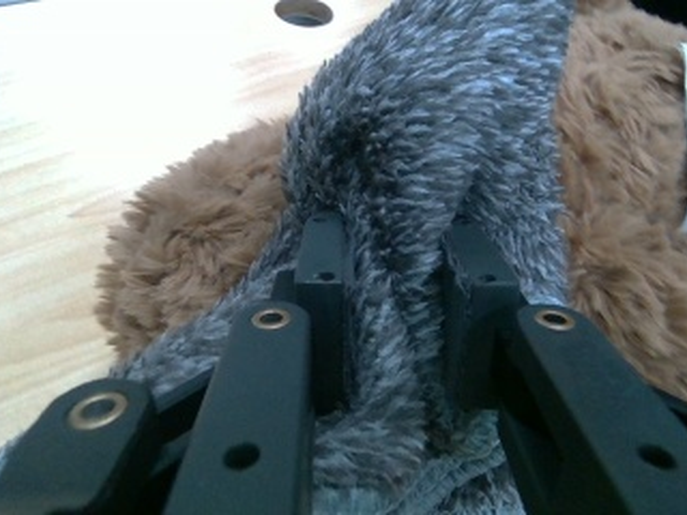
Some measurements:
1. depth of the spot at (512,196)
Approximately 10.5 cm
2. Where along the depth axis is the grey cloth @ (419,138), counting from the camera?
Approximately 10.1 cm
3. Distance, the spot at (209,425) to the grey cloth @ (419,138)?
Approximately 7.2 cm
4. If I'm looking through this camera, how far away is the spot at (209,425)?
Approximately 5.6 cm
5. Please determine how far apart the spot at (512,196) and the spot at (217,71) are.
Approximately 28.0 cm
